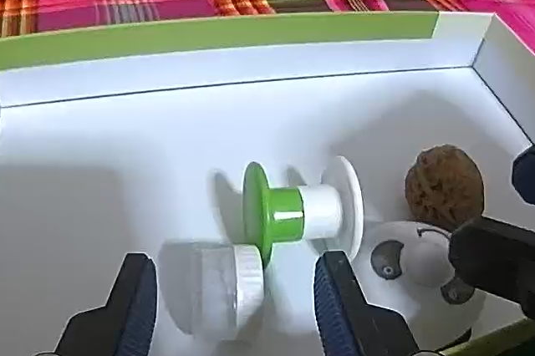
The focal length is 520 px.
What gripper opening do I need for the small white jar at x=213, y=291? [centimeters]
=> 1.6cm
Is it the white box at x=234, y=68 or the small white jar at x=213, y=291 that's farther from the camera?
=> the white box
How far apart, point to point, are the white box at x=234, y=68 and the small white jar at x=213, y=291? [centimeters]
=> 11.4cm
